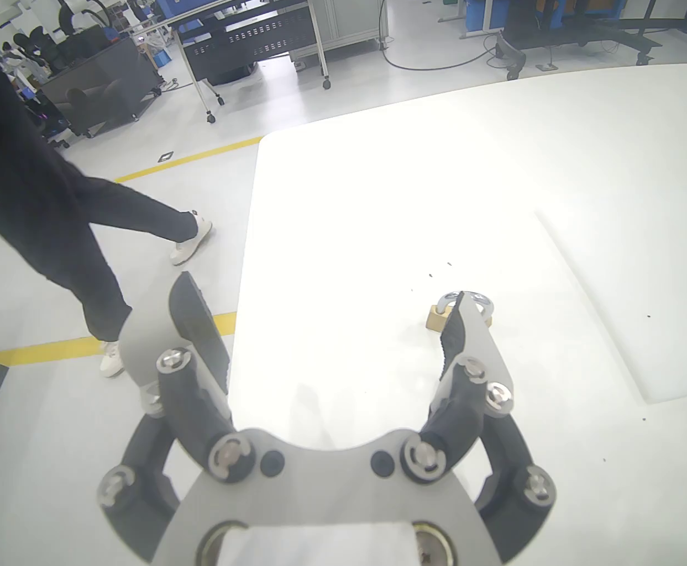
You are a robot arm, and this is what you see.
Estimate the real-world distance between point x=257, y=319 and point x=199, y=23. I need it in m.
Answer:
They're about 2.76 m apart.
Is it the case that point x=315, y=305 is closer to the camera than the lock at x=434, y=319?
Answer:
no
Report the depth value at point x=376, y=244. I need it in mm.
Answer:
Somewhere near 288 mm.
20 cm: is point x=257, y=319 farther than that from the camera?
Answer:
yes
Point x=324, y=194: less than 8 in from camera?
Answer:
no
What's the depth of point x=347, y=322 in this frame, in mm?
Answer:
It's 246 mm away.
